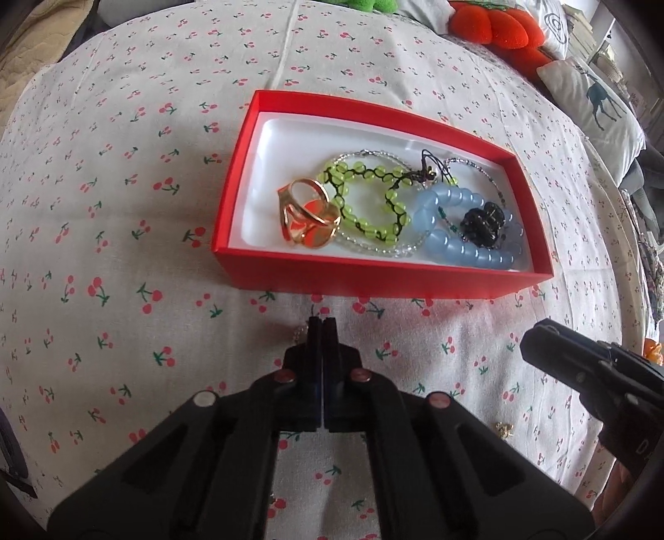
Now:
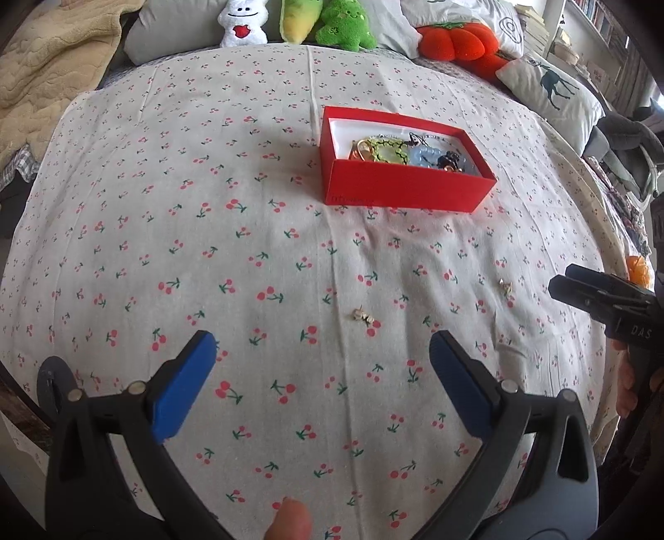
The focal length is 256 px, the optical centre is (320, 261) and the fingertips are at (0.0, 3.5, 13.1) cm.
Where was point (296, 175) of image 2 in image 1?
[197, 225]
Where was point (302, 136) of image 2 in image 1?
[231, 138]
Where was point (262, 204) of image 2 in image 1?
[129, 293]
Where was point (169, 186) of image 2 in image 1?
[47, 234]
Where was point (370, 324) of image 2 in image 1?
[273, 503]
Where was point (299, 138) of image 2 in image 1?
[225, 143]
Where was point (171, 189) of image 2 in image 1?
[48, 239]
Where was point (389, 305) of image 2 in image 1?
[308, 480]
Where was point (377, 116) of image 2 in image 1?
[363, 112]
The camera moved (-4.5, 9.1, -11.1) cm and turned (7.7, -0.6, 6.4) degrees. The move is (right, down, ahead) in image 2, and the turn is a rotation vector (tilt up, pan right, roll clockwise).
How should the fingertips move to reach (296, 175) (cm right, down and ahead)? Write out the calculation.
In image 1: (197, 225)
Lens distortion: small
With the camera's turn undone = (197, 225) rotated by (-7.7, 0.6, -6.4) degrees = (200, 273)
Shift in y = 273 - 175 = 98 px
Pixels from centre = 273 - 261 = 12 px
Depth = (focal length * move down - pixels from centre * move ahead) / shift = (256 * 9.1 - 12 * (-11.1)) / 98 = (2329.6 - (-133.2)) / 98 = 2462.8 / 98 = 25.1 cm
Right of the camera ≈ -2.5 cm
Down from the camera ≈ -8.8 cm
From the fingertips = (right, down, depth) - fingertips = (-2.5, -8.8, 25.1) - (0.0, 3.5, 13.1) = (-2.5, -12.3, 12.0) cm
Is that point where the fingertips would close? no
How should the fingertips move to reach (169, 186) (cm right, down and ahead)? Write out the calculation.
In image 1: (47, 234)
Lens distortion: too large to triangulate
Depth by eye ≈ 21.6 cm
Right of the camera ≈ -15.2 cm
Down from the camera ≈ -7.5 cm
From the fingertips = (right, down, depth) - fingertips = (-15.2, -7.5, 21.6) - (0.0, 3.5, 13.1) = (-15.2, -11.0, 8.5) cm
Is that point where the fingertips would close? no
